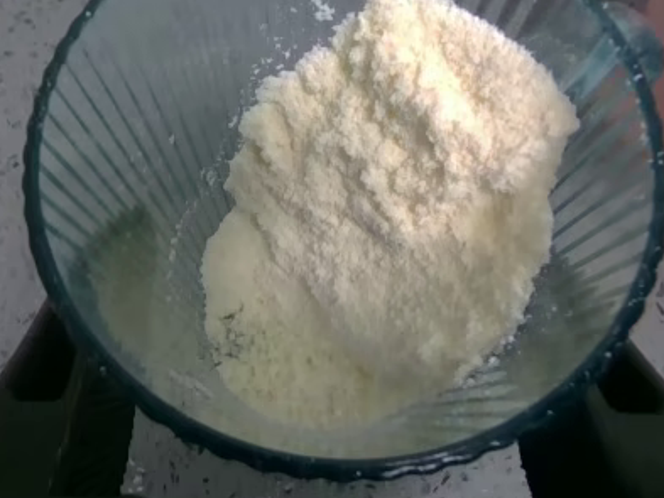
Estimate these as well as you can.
Give me the range from the camera to point (659, 22). A rough figure will do. Reply in plain English. The camera sees point (659, 22) at a depth of 16 centimetres.
What's the depth of point (301, 493) in this frame? A rough figure will do. Reply in plain English. Point (301, 493) is at a depth of 16 centimetres.
Depth-wise, point (63, 19) or point (17, 338): which comes first? Reply in plain English. In this photo, of point (63, 19) and point (17, 338), the one closer to the camera is point (17, 338).
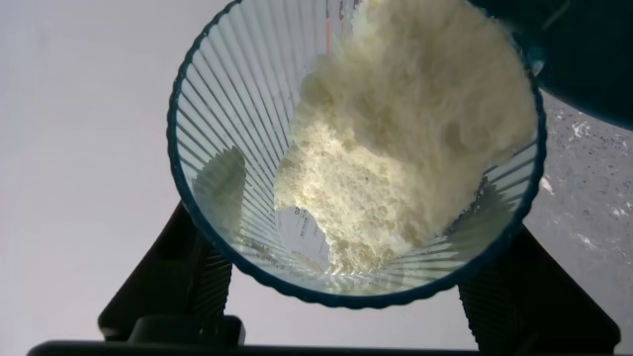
Give me the range from the camera to point (498, 307). A rough figure will do. Reply in plain English. The camera sees point (498, 307) at a depth of 8 centimetres.
What's the depth of point (580, 115) in this frame? A rough figure will do. Reply in plain English. Point (580, 115) is at a depth of 24 centimetres.
Depth-wise, point (25, 139) or point (568, 23): which comes first? Reply in plain English. In this photo, of point (25, 139) and point (568, 23), the one closer to the camera is point (568, 23).
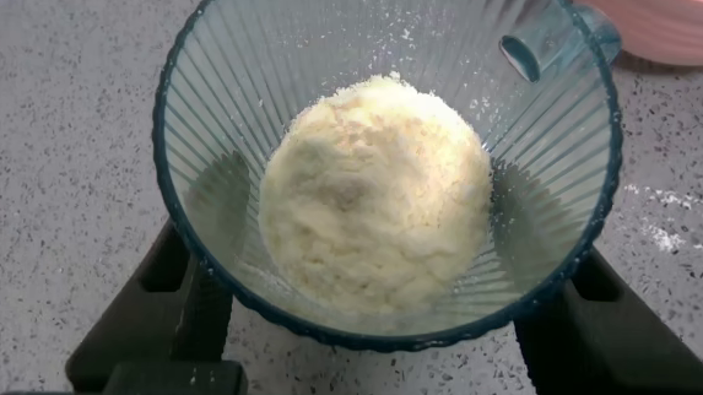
Give me the range from the camera to point (668, 285). A rough figure will do. Reply in plain English. The camera sees point (668, 285) at a depth of 20 centimetres.
What's the depth of point (135, 14) in this frame? A rough figure will do. Reply in plain English. Point (135, 14) is at a depth of 30 centimetres.
Depth-wise, point (80, 85) or point (37, 324): which comes first? Reply in plain English. In this photo, of point (80, 85) and point (37, 324), the one closer to the camera is point (37, 324).
